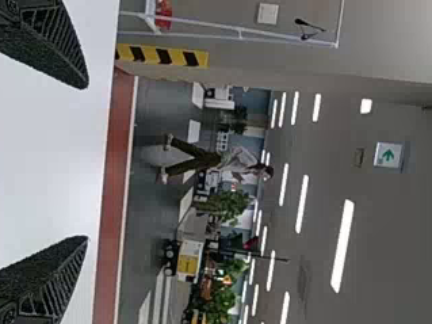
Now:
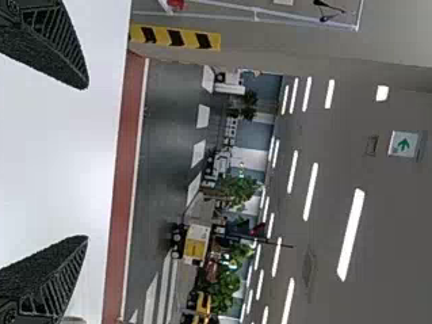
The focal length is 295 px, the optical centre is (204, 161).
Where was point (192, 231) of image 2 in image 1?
[185, 247]
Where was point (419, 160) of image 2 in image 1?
[403, 170]
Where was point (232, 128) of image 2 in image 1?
[223, 142]
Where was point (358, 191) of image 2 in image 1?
[347, 202]
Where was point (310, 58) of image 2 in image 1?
[294, 74]
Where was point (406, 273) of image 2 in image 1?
[398, 282]
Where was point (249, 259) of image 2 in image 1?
[244, 274]
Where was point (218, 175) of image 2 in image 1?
[210, 190]
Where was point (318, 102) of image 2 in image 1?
[306, 115]
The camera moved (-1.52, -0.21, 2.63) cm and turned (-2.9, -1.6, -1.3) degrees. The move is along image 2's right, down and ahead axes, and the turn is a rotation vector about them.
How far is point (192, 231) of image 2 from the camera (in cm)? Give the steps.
In image 1: (185, 247)
Lens distortion: small
Without the rotation = (185, 247) rotated by (2.9, 1.6, 1.3) degrees = (192, 231)
Parallax in x = 192 - 192 = 0 px, too small to triangulate
Depth by eye ≈ 568.3 cm
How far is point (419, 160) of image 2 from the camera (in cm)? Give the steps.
In image 1: (403, 170)
Lens distortion: small
Without the rotation = (403, 170) rotated by (2.9, 1.6, 1.3) degrees = (415, 160)
Parallax in x = 415 - 419 = -4 px, too small to triangulate
Depth by eye ≈ 272.9 cm
